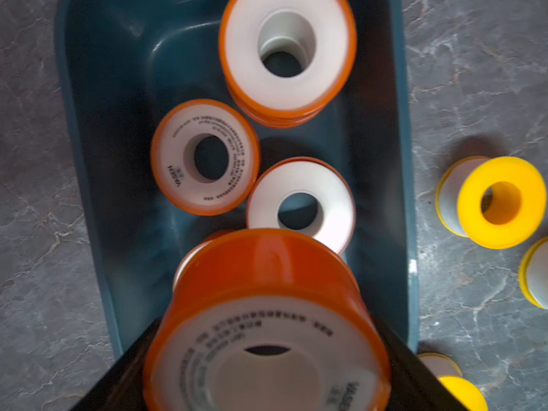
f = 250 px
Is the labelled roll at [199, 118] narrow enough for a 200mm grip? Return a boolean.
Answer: true
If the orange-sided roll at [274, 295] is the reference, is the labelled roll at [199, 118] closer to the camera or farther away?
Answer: farther
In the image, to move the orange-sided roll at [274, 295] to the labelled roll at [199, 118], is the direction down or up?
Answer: up
